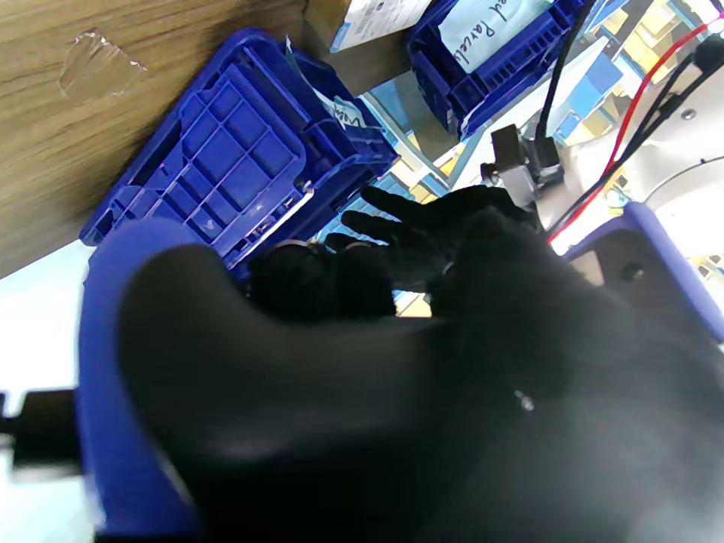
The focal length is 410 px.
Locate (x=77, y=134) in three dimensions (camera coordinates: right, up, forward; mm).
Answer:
(-224, 108, 313)

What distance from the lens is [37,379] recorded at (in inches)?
17.66

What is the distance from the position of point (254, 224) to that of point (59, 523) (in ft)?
1.323

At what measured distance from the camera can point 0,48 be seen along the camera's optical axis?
22.2 centimetres

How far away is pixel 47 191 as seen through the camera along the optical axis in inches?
13.51

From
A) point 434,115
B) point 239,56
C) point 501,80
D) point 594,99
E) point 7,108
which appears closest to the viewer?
point 7,108

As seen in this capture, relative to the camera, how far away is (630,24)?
101.6 centimetres

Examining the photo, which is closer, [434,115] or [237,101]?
[237,101]

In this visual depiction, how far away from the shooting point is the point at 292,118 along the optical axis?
30.8 centimetres

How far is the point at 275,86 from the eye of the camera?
29.2 cm

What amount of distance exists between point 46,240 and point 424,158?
574mm

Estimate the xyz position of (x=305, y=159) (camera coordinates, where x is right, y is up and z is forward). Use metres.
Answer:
(-0.045, 0.089, 0.324)

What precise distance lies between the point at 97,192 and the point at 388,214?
28.5 cm

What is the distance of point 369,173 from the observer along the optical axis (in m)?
0.488

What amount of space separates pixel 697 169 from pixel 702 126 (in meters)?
0.024

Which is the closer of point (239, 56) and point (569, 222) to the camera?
point (569, 222)

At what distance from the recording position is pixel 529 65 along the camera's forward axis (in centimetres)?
70.4
